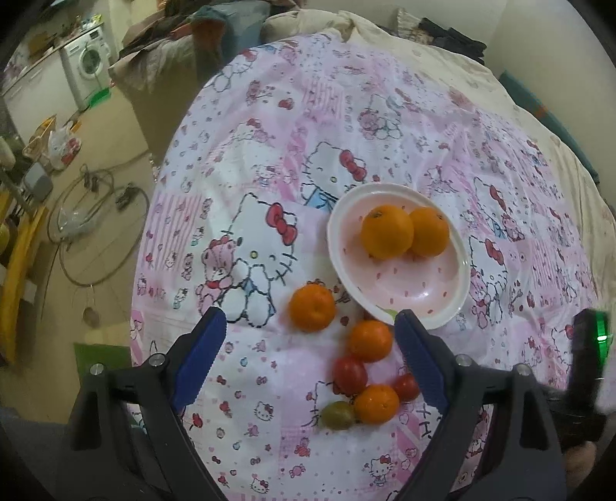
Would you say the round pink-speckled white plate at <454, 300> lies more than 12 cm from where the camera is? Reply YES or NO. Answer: YES
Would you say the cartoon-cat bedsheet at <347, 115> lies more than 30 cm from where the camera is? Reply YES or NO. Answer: YES
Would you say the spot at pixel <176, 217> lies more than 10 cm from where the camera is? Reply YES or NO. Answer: YES
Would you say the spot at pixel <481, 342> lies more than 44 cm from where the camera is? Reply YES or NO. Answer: NO
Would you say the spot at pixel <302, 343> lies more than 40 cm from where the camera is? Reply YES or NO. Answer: NO
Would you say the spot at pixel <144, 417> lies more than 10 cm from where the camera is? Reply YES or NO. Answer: NO
